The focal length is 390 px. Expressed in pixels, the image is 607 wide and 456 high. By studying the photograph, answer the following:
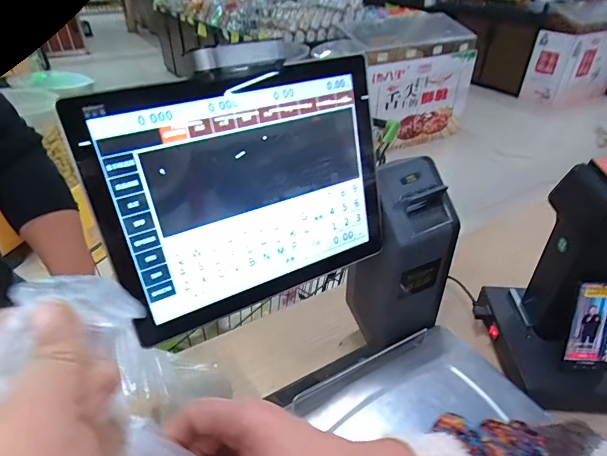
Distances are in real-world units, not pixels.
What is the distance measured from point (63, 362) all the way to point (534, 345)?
79.4 centimetres

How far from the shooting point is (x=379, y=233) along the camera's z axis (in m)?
0.573

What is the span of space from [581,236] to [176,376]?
2.210ft

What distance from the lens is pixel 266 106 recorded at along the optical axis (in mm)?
449

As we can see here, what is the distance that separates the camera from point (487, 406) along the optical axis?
577 millimetres

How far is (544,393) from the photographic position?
2.137ft

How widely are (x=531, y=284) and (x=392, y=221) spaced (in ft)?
1.320

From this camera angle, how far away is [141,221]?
1.348ft

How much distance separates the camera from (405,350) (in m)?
0.648

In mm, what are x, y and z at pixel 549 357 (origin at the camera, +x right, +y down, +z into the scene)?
(444, 234, 706)

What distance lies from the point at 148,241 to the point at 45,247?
30.4cm

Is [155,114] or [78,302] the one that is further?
[155,114]

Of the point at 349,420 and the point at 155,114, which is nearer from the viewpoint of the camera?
the point at 155,114

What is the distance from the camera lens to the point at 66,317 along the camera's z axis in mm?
160

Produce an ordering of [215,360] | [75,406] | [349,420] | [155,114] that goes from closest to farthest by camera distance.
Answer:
[75,406]
[155,114]
[349,420]
[215,360]

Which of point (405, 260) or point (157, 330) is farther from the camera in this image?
point (405, 260)

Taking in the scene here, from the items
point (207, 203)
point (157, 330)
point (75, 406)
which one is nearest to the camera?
point (75, 406)

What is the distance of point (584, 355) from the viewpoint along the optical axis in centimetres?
66.5

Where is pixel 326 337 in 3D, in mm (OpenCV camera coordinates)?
(50, 235, 840)

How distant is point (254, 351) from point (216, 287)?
15.54 inches

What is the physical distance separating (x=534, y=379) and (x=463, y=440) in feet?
1.509

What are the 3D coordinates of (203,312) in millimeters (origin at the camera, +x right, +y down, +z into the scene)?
(-121, 102, 474)

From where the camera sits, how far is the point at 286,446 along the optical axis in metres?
0.234
